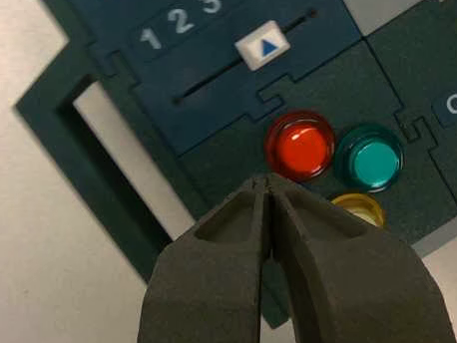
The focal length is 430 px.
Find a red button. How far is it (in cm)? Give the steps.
Location: (300, 148)
Edge pixels: (266, 137), (334, 153)
Span in the image = √((334 − 266)² + (153 − 137)²) = 70 px
Physical span ≈ 3.1 cm
Distance = focal length × physical span ÷ span in the image = 430 × 3.1 ÷ 70 = 19.0 cm
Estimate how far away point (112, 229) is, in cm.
19.9
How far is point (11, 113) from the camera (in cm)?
27.3
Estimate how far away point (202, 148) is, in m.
0.20
